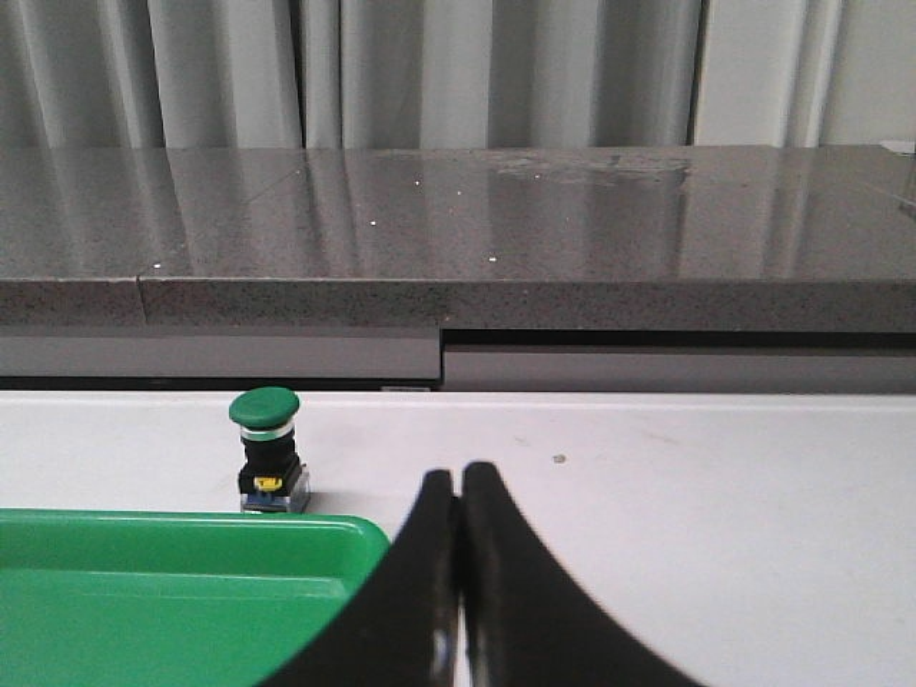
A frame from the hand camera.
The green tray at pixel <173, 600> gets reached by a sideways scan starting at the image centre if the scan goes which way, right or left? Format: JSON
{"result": "left"}
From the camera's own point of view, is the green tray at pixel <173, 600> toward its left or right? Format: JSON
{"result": "left"}
